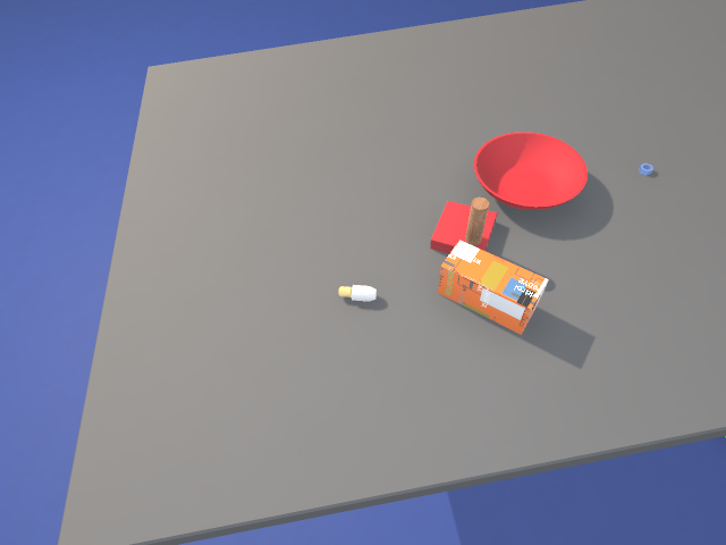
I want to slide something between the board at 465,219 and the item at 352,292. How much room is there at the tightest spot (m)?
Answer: 0.082 m.
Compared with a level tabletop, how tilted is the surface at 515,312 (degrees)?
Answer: 90 deg.
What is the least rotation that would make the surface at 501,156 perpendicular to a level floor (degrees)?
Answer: 47 deg.
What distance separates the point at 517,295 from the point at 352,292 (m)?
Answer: 0.157 m.
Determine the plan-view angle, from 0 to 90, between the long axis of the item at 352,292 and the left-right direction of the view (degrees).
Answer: 8 deg.
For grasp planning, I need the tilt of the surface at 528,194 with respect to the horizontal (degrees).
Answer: 0 deg.
